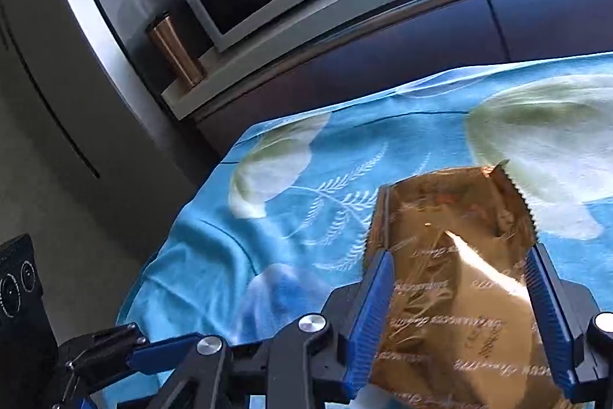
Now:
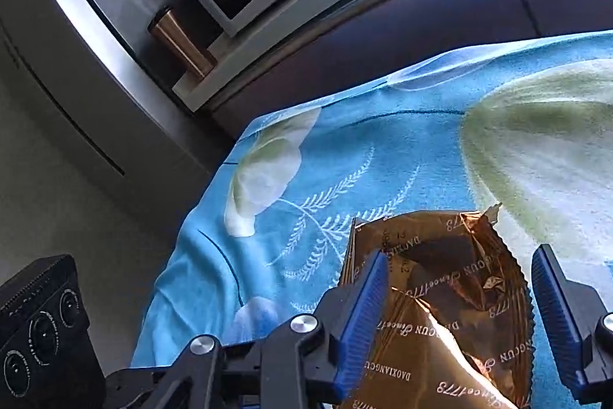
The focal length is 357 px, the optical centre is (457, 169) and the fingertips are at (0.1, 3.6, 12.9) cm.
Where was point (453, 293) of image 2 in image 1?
[474, 224]
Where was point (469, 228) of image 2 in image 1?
[487, 175]
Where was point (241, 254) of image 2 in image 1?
[253, 233]
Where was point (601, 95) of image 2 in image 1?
[574, 98]
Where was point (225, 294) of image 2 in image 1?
[235, 270]
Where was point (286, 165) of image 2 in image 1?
[294, 159]
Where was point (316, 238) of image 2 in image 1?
[336, 211]
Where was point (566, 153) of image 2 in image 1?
[550, 137]
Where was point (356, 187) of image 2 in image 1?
[374, 170]
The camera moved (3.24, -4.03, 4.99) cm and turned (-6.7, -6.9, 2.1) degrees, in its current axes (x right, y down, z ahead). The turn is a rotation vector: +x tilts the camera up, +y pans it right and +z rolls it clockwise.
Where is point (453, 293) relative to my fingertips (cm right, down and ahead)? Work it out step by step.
In image 1: (474, 224)
Lens distortion: small
Corrected for the turn = (474, 224) rotated by (6.7, 6.9, -2.1) degrees = (518, 181)
Disparity in y = 181 - 293 = -112 px
Pixels from centre = 181 - 169 = 12 px
Depth = (focal length × move down - pixels from centre × move ahead) / disparity = (357 × (-4.03) - 12 × 4.99) / (-112) = (-1438.71 - 59.88) / (-112) = -1498.59 / (-112) = 13.4 cm
Right of the camera ≈ -0.2 cm
Down from the camera ≈ 4.9 cm
From the fingertips = (right, down, depth) - fingertips = (-0.2, 4.9, 13.4) - (0.1, 3.6, 12.9) = (-0.3, 1.3, 0.5) cm
Would closing now pinch that exact spot? maybe
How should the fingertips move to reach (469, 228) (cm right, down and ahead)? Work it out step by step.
In image 1: (487, 175)
Lens distortion: small
Corrected for the turn = (487, 175) rotated by (6.7, 6.9, -2.1) degrees = (531, 131)
Disparity in y = 131 - 228 = -97 px
Pixels from centre = 131 - 169 = -38 px
Depth = (focal length × move down - pixels from centre × move ahead) / disparity = (357 × (-4.03) - (-38) × 4.99) / (-97) = (-1438.71 - (-189.62)) / (-97) = -1249.09 / (-97) = 12.9 cm
Right of the camera = (x - centre x) × depth / focal length = (469 - 457) × 12.9 / 357 = 0.4 cm
Down from the camera = (y - centre y) × depth / focal length = (228 - 169) × 12.9 / 357 = 2.1 cm
From the fingertips = (right, down, depth) - fingertips = (0.4, 2.1, 12.9) - (0.1, 3.6, 12.9) = (0.3, -1.5, 0.0) cm
Would closing now pinch that exact spot? maybe
